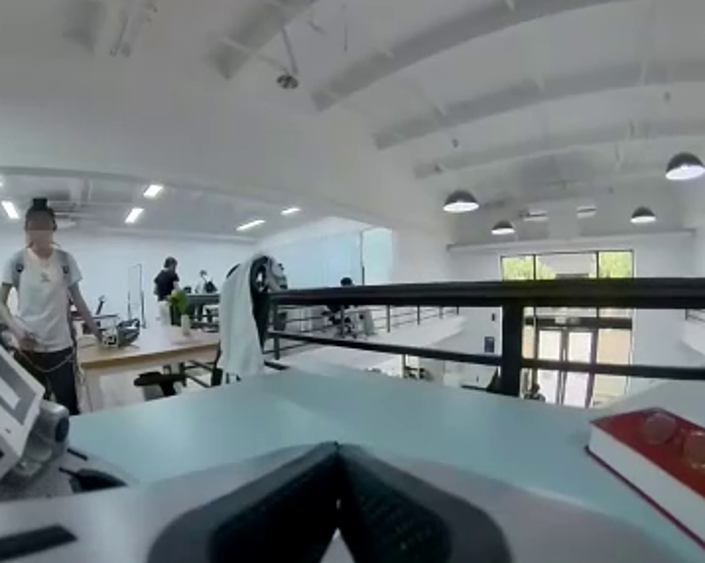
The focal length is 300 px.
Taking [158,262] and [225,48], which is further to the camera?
[158,262]

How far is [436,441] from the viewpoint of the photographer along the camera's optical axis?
0.475 m

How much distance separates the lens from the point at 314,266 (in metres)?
5.787

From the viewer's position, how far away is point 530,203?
5489mm

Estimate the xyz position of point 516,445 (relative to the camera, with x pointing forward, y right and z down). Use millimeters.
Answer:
(428, 282, 277)

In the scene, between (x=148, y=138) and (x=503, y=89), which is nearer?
(x=148, y=138)

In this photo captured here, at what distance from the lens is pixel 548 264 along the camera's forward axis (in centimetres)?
555.5

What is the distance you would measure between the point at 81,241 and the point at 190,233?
2.150 m

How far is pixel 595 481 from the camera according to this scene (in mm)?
292

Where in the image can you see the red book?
[698,475]

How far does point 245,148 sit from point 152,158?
1130 millimetres

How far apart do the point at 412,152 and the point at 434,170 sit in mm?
616

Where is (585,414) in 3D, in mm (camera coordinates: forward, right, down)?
(502, 498, 275)

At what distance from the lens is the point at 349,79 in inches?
136.48

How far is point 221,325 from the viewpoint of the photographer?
3.877ft

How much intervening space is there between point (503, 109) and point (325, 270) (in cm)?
400.0

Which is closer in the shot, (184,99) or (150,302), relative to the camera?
(184,99)

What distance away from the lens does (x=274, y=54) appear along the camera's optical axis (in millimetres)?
2859
